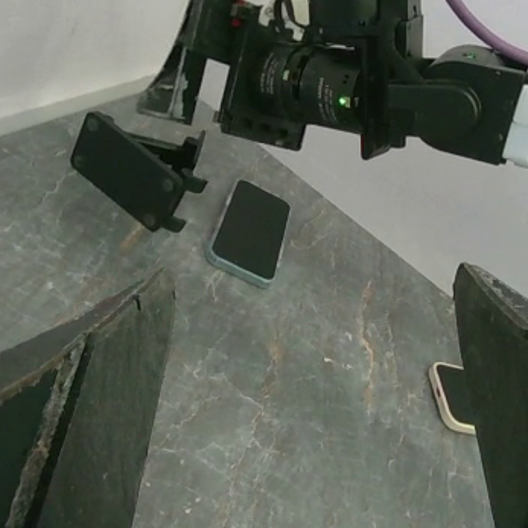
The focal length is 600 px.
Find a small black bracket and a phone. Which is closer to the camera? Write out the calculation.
Small black bracket: at (145, 172), depth ~ 54.9 cm
Phone: at (248, 235), depth ~ 63.4 cm
Comparison: 54.9 < 63.4
Answer: small black bracket
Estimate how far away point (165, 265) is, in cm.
55.8
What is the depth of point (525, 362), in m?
0.10
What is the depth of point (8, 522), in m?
0.07
